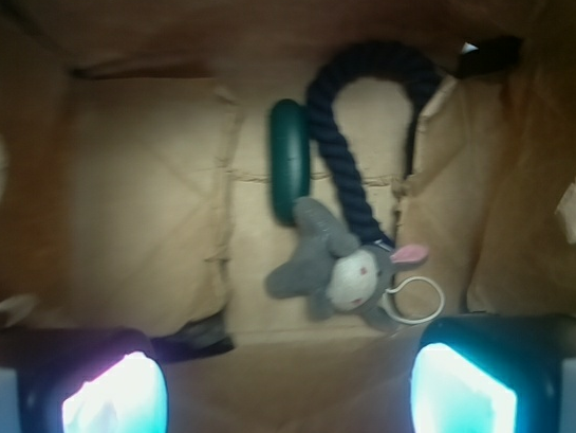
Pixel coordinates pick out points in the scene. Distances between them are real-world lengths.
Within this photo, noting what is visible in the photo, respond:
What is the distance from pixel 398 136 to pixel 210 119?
0.11 metres

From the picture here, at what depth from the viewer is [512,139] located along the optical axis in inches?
7.36

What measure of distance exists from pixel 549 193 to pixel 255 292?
14.9 centimetres

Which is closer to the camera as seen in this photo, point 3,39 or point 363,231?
point 3,39

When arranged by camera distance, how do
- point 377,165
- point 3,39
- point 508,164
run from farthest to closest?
point 377,165 → point 508,164 → point 3,39

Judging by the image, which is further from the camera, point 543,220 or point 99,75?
point 99,75

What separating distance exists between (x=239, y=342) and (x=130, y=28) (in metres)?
0.17

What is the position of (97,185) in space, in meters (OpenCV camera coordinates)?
(-0.110, -0.018, 0.196)

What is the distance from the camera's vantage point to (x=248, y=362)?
0.18 metres

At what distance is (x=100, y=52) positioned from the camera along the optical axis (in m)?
0.18

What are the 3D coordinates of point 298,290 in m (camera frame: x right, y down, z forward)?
(0.006, 0.041, 0.192)

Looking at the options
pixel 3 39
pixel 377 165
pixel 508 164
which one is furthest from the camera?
pixel 377 165

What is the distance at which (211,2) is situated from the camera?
158 millimetres

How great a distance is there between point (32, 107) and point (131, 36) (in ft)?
0.20

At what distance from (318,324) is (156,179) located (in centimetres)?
12.6

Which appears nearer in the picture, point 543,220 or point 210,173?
point 543,220

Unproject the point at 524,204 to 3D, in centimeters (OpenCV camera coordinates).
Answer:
(10.6, -0.5, 15.3)

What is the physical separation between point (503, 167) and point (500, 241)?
5.1 cm

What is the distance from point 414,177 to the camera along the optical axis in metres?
0.19

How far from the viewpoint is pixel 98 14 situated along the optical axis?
15.2cm

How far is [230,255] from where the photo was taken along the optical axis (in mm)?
201

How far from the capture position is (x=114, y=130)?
20.0cm

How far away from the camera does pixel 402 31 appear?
19.6cm
